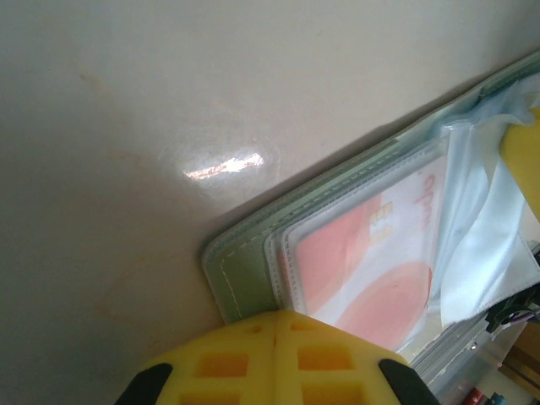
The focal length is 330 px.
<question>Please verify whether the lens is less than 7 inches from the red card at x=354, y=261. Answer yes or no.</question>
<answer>yes</answer>
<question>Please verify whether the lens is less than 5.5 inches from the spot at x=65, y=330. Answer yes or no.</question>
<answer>yes</answer>
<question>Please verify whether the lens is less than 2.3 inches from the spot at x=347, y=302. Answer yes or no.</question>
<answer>no</answer>
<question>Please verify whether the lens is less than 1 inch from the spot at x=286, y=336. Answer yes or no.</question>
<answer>no</answer>
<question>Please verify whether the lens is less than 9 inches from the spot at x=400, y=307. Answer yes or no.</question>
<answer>yes</answer>
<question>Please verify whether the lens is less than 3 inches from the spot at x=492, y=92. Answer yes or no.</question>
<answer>no</answer>
